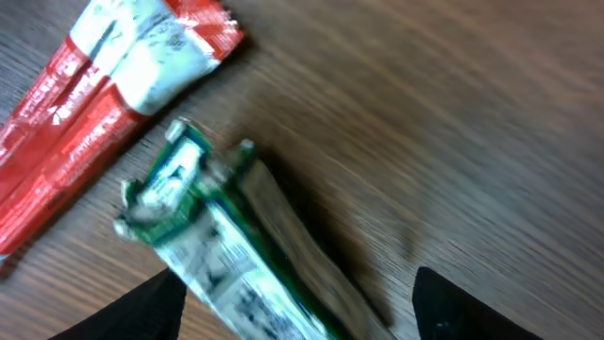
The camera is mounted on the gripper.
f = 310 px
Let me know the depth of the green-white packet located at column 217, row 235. 6.7 centimeters
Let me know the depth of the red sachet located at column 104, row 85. 7.8 centimeters
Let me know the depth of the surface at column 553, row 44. 7.4 centimeters
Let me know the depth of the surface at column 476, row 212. 9.2 centimeters
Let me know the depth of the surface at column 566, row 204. 8.8 centimeters
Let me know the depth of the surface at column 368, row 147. 8.8 centimeters
